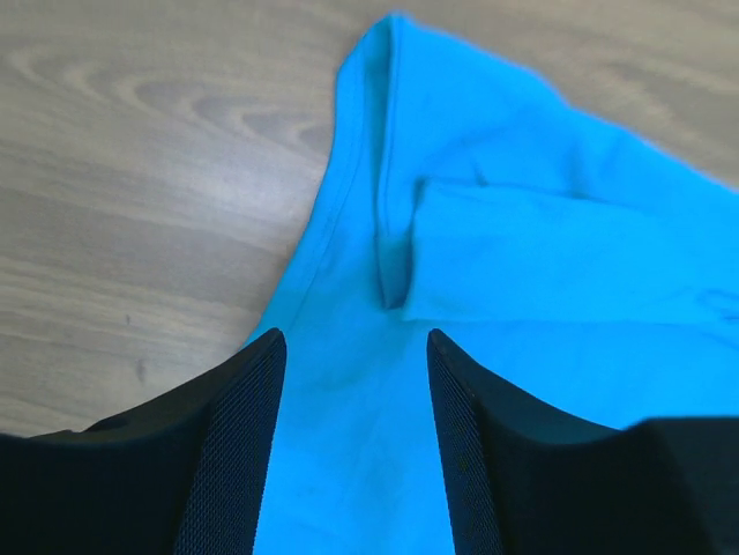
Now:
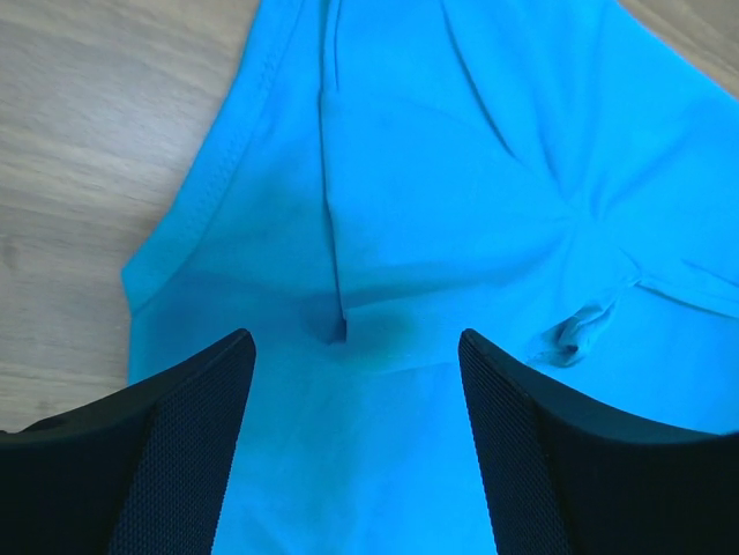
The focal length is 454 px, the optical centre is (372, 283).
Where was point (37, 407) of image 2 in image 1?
hidden
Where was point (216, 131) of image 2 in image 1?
[281, 284]
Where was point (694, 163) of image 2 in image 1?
[713, 272]
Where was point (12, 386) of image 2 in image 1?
hidden
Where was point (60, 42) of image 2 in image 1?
[182, 234]
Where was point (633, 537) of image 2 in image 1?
on the gripper
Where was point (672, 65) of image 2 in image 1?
[677, 190]
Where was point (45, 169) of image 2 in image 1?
[170, 317]
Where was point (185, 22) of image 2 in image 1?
[260, 211]
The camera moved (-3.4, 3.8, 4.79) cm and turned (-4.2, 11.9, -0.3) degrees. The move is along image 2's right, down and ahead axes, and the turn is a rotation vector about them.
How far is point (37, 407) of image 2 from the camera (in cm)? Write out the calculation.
Same point in image 1: hidden, so can't triangulate
Estimated depth: about 15.9 cm
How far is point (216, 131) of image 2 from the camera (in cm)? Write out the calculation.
Same point in image 1: (281, 284)
Lens distortion: small
Corrected for the turn = (281, 284) rotated by (4.2, -11.9, 0.3) degrees = (177, 249)
Parallax in y = 249 - 131 = 118 px
Pixels from centre = 249 - 283 = -34 px
Depth = (focal length * move down - pixels from centre * move ahead) / parallax = (454 * 3.8 - (-34) * 4.79) / 118 = (1725.2 - (-162.86)) / 118 = 1888.06 / 118 = 16.0 cm
